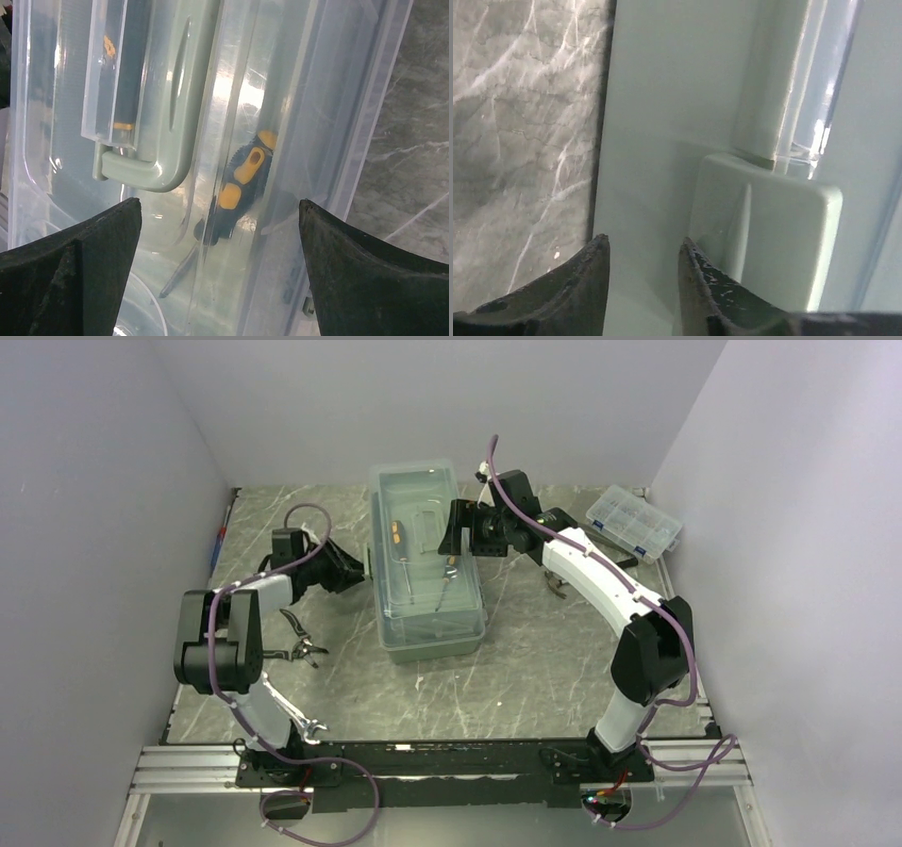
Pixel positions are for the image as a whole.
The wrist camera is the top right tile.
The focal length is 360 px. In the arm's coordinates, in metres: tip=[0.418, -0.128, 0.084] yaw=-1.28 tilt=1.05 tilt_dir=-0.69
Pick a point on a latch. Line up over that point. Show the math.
Latch: pixel (769, 235)
Spot straight below the gripper: (645, 242)
Gap right in the picture ≈ 0.005 m
Gap up in the picture ≈ 0.016 m
Picture right, in the arm's axes = (cos(yaw), sin(yaw)) = (cos(-1.28), sin(-1.28)) = (0.287, -0.958)
Picture up, in the arm's axes = (-sin(yaw), cos(yaw)) = (0.958, 0.287)
Move = gap right × picture right + gap up × picture up = 0.005 × (0.287, -0.958) + 0.016 × (0.958, 0.287) = (0.017, 0.000) m
Target = tip + move = (0.418, -0.128) + (0.017, 0.000) = (0.435, -0.128) m
Length of the move = √(0.017² + 0.000²) = 0.017 m
Lined up to begin with (within 0.02 m)? 0.017 < 0.02, so yes
